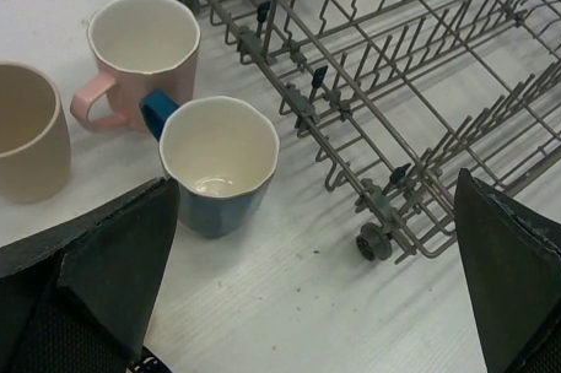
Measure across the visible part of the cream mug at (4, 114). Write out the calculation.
Physical size ≈ 9.8 cm
Edge pixels: (4, 63), (4, 196)
Size in pixels = 196 − 63 = 133 px
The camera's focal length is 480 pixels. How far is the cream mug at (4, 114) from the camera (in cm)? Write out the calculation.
Distance from the camera = focal length × physical size / size in pixels = 480 × 9.8 / 133 = 35.4 cm
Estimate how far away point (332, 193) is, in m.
0.47
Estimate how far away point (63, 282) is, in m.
0.09
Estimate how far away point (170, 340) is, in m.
0.36
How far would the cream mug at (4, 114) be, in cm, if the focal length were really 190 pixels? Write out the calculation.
Distance from the camera = focal length × physical size / size in pixels = 190 × 9.8 / 133 = 14.0 cm
